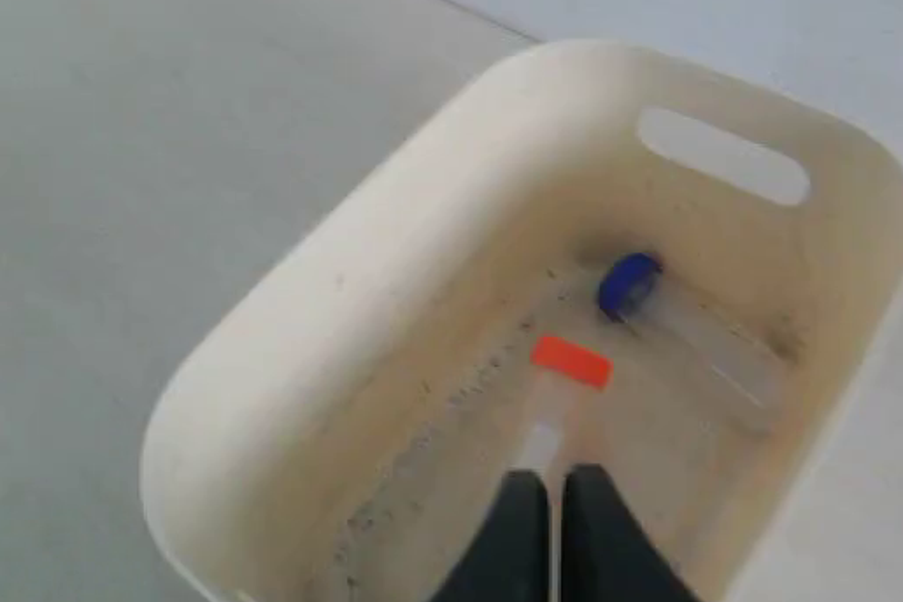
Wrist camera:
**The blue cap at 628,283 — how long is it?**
Somewhere around 36 millimeters.

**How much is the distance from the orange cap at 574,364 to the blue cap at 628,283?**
It's about 47 millimeters.

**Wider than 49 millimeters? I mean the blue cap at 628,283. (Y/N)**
N

